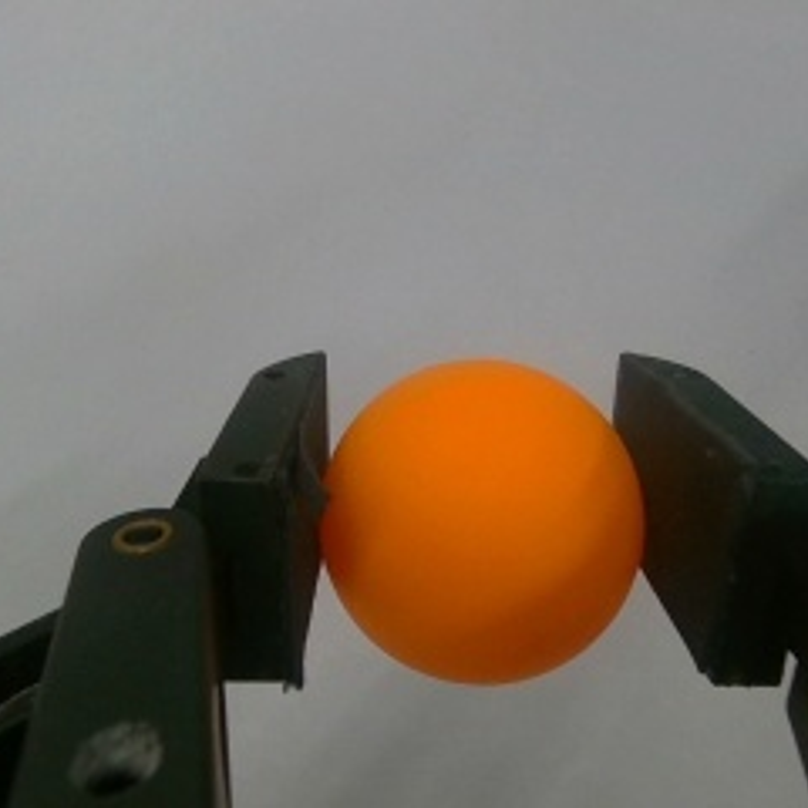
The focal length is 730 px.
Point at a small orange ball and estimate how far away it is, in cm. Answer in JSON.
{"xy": [479, 516], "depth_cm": 8.6}
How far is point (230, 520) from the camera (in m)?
0.076
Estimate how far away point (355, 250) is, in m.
0.223
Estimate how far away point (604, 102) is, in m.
0.268
